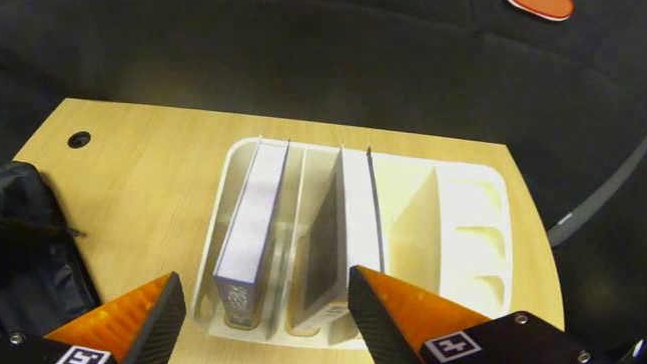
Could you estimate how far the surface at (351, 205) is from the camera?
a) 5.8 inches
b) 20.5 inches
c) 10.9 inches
c) 10.9 inches
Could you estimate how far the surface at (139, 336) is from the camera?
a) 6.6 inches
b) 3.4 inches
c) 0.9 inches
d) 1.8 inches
b) 3.4 inches
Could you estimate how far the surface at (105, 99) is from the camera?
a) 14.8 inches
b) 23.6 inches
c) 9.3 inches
b) 23.6 inches
